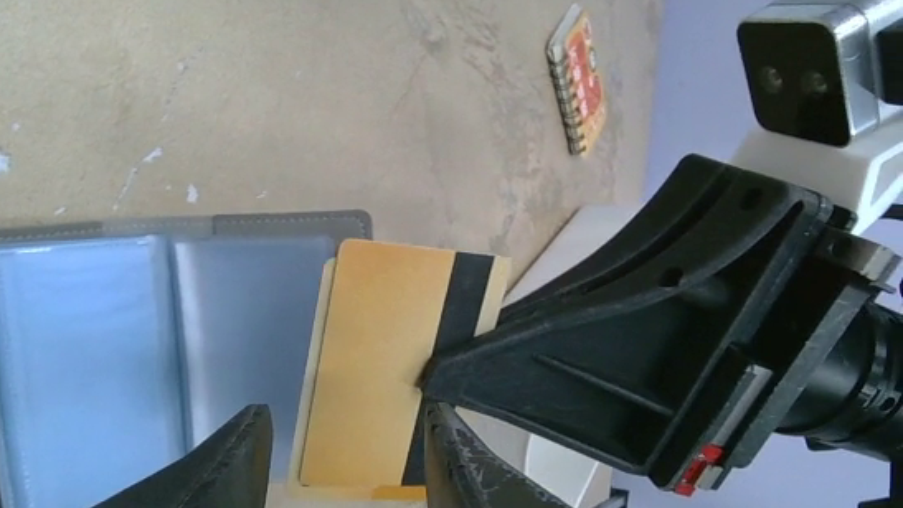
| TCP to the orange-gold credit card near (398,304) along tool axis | 4.8 cm. |
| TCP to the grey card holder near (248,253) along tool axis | 12.3 cm. |
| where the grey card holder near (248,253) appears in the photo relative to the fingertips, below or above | Above. |
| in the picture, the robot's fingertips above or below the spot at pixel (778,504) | Above. |
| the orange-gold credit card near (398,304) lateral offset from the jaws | 1.3 cm right. |
